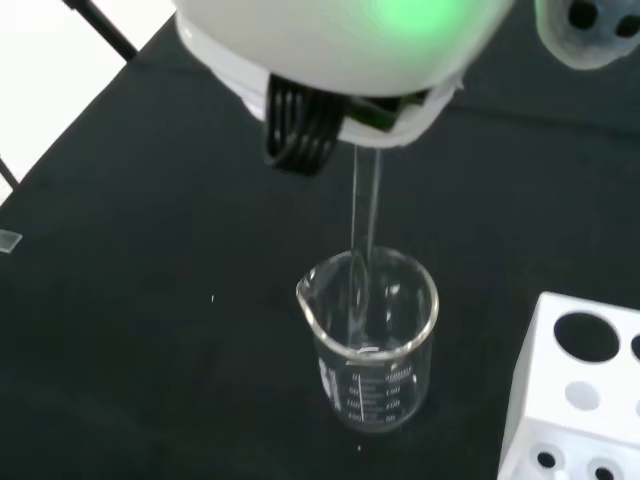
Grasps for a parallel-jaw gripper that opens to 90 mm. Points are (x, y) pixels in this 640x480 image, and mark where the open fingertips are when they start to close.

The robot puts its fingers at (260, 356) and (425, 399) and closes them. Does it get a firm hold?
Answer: No

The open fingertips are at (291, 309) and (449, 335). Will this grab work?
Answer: Yes

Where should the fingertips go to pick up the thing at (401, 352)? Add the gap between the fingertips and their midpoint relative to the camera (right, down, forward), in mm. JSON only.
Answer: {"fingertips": [[286, 333], [452, 325]], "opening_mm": 90, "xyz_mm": [25, 48, 332]}

